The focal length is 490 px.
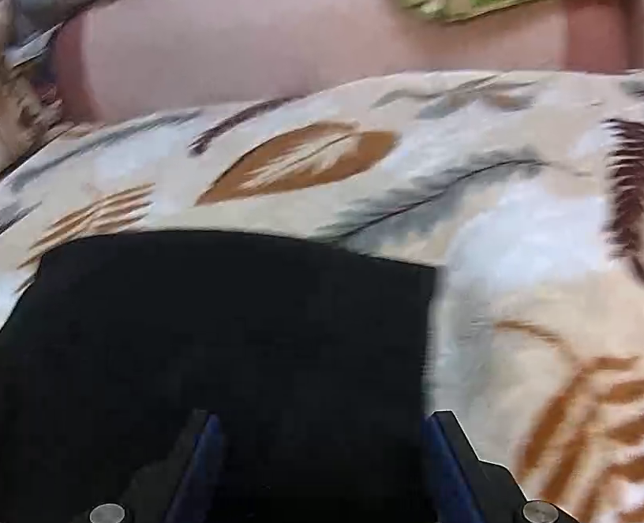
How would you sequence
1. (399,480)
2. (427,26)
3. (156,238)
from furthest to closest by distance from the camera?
1. (427,26)
2. (156,238)
3. (399,480)

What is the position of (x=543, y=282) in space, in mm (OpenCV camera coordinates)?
(96, 8, 195)

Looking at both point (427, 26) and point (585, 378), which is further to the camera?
point (427, 26)

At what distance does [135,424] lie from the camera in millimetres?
154

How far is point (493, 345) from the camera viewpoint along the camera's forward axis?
0.609 ft

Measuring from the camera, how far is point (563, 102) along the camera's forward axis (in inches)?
16.29

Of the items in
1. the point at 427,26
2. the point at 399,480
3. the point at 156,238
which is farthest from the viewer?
the point at 427,26

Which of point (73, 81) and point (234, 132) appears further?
point (73, 81)

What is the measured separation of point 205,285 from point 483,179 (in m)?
0.20

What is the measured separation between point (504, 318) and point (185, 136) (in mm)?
389

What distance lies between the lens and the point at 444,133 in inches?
15.07

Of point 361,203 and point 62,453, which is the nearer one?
point 62,453

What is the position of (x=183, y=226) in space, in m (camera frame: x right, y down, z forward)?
(-0.098, -0.026, 0.334)

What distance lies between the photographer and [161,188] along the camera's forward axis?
0.39m

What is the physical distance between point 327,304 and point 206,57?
0.50m

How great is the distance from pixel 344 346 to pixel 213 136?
0.35m

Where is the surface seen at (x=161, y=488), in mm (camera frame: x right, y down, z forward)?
(-31, 44, 83)

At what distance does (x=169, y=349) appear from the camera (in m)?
0.17

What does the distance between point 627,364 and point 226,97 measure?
0.55 m

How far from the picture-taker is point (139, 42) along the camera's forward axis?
0.58 meters

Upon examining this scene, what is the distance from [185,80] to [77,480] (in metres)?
0.55

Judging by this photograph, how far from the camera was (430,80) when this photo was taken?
0.51 metres

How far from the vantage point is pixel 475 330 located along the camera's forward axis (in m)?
0.20
